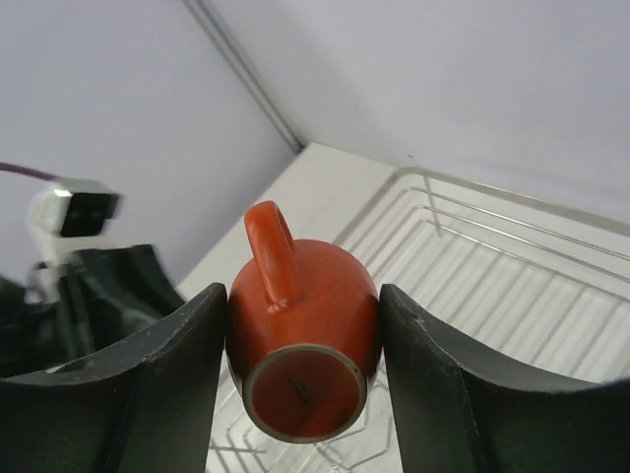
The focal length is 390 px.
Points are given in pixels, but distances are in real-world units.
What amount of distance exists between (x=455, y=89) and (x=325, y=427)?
0.398m

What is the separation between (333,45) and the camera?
1.664 ft

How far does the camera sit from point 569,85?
31.9cm

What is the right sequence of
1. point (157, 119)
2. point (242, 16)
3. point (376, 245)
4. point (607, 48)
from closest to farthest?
point (607, 48)
point (376, 245)
point (242, 16)
point (157, 119)

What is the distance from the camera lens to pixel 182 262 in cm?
83.4

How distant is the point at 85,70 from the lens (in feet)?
2.008

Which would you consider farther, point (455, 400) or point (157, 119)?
point (157, 119)

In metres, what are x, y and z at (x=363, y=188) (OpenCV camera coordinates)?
(0.083, -0.086, 0.653)

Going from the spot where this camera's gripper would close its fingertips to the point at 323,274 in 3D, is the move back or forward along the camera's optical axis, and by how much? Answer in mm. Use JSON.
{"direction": "back", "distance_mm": 21}

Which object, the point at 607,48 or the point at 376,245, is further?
the point at 376,245

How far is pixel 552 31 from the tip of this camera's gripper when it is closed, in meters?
0.298

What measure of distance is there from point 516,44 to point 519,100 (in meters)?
0.059

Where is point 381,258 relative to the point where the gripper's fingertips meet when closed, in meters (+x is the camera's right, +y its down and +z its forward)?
(0.098, 0.007, 0.401)

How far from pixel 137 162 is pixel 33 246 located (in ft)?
0.748

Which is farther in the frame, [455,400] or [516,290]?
[516,290]

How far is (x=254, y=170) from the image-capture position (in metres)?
0.854

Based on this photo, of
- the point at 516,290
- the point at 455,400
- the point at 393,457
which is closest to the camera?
the point at 455,400

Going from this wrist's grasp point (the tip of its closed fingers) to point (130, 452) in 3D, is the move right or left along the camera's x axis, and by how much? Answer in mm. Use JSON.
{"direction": "left", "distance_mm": 29}

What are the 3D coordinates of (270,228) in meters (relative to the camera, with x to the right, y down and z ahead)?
(-0.014, -0.004, 0.122)

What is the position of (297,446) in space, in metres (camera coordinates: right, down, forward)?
(-0.020, 0.240, 0.445)

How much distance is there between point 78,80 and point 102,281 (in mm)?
496

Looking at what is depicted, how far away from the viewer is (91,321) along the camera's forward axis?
27.0 cm

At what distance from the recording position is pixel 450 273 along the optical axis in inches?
18.91

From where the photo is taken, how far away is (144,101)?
0.677m

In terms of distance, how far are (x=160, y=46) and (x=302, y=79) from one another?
25.5cm

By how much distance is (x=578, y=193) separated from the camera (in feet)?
1.332

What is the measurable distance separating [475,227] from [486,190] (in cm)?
10.1
